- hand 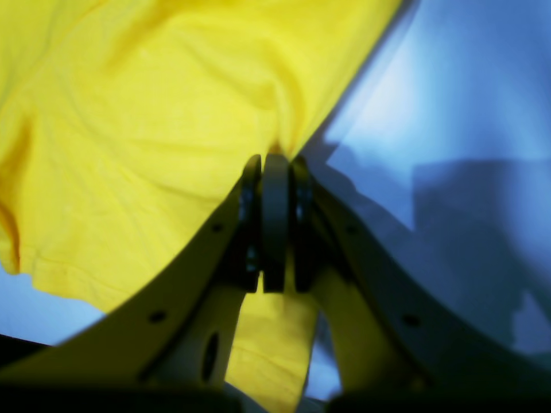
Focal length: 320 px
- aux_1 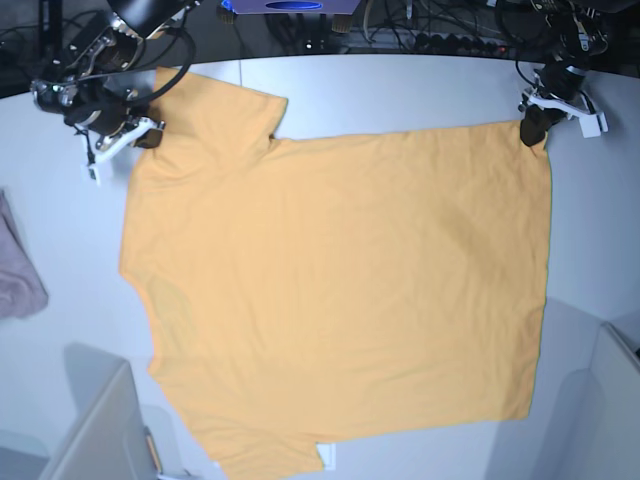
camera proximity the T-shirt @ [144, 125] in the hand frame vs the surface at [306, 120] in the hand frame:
the surface at [306, 120] in the hand frame
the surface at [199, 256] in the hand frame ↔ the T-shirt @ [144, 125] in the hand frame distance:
3.5 in
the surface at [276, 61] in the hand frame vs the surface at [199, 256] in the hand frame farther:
the surface at [276, 61] in the hand frame
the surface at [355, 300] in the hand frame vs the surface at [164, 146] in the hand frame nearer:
the surface at [355, 300] in the hand frame
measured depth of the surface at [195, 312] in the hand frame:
2.4 in
